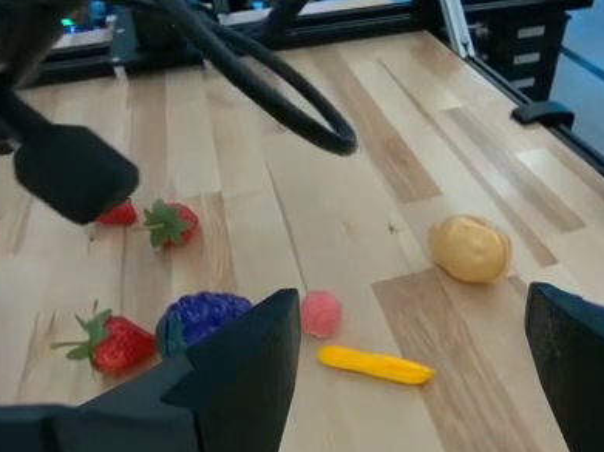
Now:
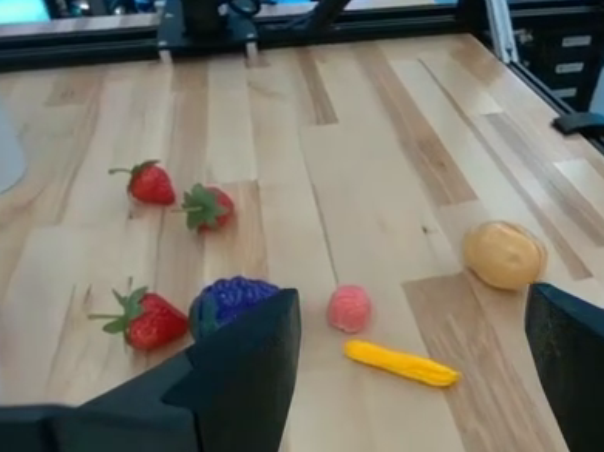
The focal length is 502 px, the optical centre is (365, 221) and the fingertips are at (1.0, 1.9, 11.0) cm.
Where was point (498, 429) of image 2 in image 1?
[474, 422]
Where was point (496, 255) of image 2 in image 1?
[463, 249]
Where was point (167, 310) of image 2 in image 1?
[133, 332]
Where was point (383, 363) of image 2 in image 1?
[356, 366]
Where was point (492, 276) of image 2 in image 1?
[460, 271]
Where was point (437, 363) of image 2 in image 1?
[411, 361]
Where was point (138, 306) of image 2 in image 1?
[103, 329]
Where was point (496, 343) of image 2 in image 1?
[468, 337]
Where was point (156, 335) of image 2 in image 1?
[124, 358]
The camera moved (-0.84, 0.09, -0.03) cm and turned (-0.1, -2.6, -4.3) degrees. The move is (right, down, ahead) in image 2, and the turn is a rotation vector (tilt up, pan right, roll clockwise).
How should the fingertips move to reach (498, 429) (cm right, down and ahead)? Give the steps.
Match in image 1: (474, 422)
Lens distortion: small
With the camera's turn undone = (474, 422) rotated by (0.1, 2.6, 4.3) degrees = (482, 432)
Parallax in x = 482 − 498 = -16 px
Pixels from centre = 482 − 365 = 117 px
Depth = (focal length × move right − pixels from centre × move ahead) ÷ parallax = (502 × (-0.84) − 117 × (-0.03)) ÷ (-16) = (-421.68 − (-3.51)) ÷ (-16) = -418.17 ÷ (-16) = 26.1 cm
Right of the camera = (x − centre x) × depth ÷ focal length = (498 − 365) × 26.1 ÷ 502 = 6.9 cm
Down from the camera = (y − centre y) × depth ÷ focal length = (429 − 221) × 26.1 ÷ 502 = 10.8 cm
From the fingertips = (right, down, depth) − fingertips = (6.9, 10.8, 26.1) − (1.0, 1.9, 11.0) = (5.9, 8.9, 15.1) cm
Between the fingers? no
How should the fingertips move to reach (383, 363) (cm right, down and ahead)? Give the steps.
Match in image 1: (356, 366)
Lens distortion: small
With the camera's turn undone = (356, 366) rotated by (0.1, 2.6, 4.3) degrees = (368, 365)
Parallax in x = 368 − 383 = -15 px
Pixels from centre = 368 − 365 = 3 px
Depth = (focal length × move right − pixels from centre × move ahead) ÷ parallax = (502 × (-0.84) − 3 × (-0.03)) ÷ (-15) = (-421.68 − (-0.09)) ÷ (-15) = -421.59 ÷ (-15) = 28.1 cm
Right of the camera = (x − centre x) × depth ÷ focal length = (383 − 365) × 28.1 ÷ 502 = 1.0 cm
Down from the camera = (y − centre y) × depth ÷ focal length = (363 − 221) × 28.1 ÷ 502 = 7.9 cm
From the fingertips = (right, down, depth) − fingertips = (1.0, 7.9, 28.1) − (1.0, 1.9, 11.0) = (0.0, 6.0, 17.1) cm
Between the fingers? no
